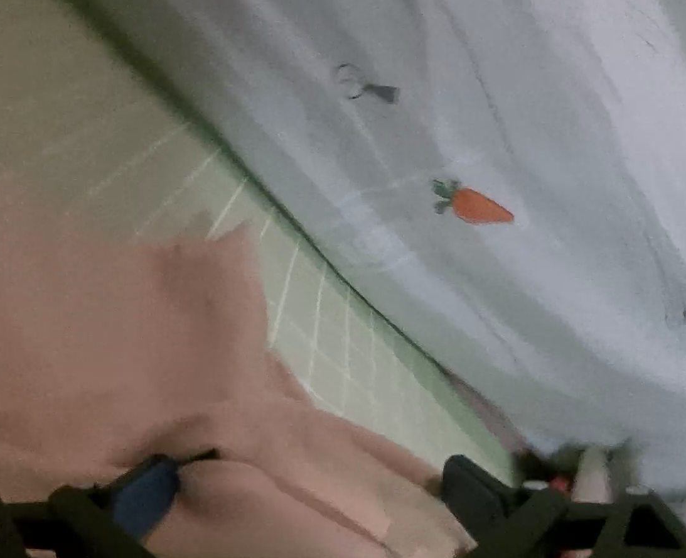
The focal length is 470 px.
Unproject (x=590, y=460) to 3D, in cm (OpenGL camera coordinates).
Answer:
(38.4, -26.0, -60.0)

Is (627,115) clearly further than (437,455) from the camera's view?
No

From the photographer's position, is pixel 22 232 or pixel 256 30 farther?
pixel 256 30

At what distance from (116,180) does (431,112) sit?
230mm

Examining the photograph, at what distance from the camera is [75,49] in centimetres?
31.8

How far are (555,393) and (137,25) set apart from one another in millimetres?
578

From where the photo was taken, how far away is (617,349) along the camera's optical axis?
1.429 ft

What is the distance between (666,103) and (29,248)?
447mm

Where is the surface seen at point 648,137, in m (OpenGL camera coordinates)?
(0.248, 0.124, -0.310)

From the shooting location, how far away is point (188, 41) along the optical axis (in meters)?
0.334

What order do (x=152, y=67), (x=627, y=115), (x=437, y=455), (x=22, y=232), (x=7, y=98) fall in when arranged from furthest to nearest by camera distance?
1. (x=437, y=455)
2. (x=152, y=67)
3. (x=627, y=115)
4. (x=7, y=98)
5. (x=22, y=232)

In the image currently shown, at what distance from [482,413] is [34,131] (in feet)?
1.959

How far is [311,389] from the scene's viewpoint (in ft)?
1.101

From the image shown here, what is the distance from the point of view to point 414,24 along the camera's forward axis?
29.9 cm

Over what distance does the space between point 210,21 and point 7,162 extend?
195 millimetres

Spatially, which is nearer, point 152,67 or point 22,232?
point 22,232

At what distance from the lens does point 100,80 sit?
1.070 feet

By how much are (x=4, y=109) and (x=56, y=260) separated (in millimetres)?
122

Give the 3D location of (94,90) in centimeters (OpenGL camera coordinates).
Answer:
(-19.3, 15.8, -31.4)

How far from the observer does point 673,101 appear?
29.0 centimetres

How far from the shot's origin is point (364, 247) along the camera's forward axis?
422 millimetres

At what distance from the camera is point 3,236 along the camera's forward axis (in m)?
0.185

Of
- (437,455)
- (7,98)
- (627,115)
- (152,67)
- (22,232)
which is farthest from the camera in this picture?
(437,455)
